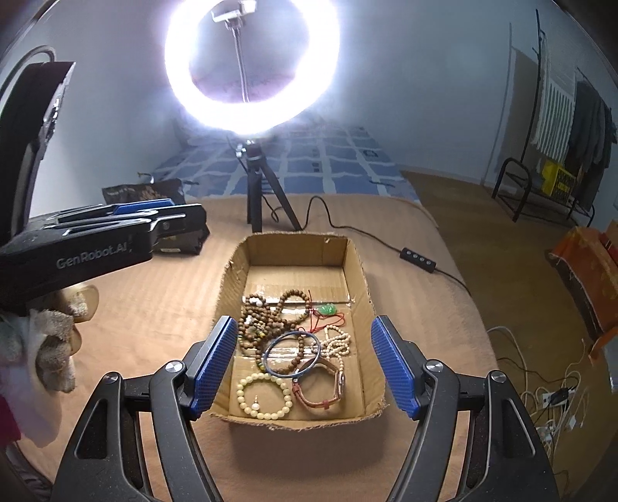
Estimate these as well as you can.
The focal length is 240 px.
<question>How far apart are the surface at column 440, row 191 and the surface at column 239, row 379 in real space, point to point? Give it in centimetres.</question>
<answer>162.5 cm</answer>
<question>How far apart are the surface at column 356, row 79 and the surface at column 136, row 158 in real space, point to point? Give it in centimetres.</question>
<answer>132.4 cm</answer>
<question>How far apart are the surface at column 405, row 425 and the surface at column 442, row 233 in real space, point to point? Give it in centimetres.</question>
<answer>106.3 cm</answer>
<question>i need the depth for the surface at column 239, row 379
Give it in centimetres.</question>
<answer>24.5 cm</answer>
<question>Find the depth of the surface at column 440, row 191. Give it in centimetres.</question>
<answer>138.4 cm</answer>
